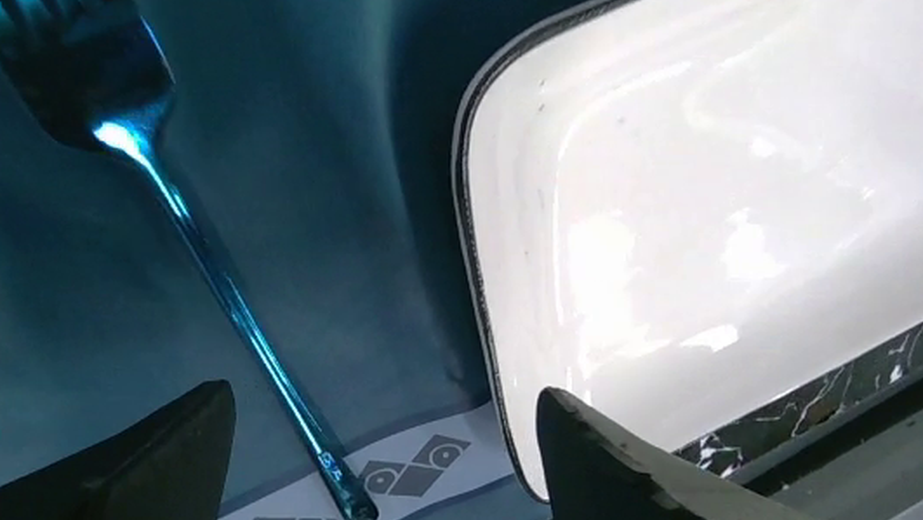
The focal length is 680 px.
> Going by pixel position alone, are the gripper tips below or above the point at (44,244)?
below
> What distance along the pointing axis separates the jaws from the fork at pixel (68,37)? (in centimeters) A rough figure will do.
roughly 3 centimeters
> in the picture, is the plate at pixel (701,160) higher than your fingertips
yes
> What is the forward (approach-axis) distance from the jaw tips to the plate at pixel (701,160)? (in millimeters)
roughly 66 millimeters
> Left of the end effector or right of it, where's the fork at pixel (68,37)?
left
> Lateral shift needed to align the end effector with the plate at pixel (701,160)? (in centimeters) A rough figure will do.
right 8 centimeters
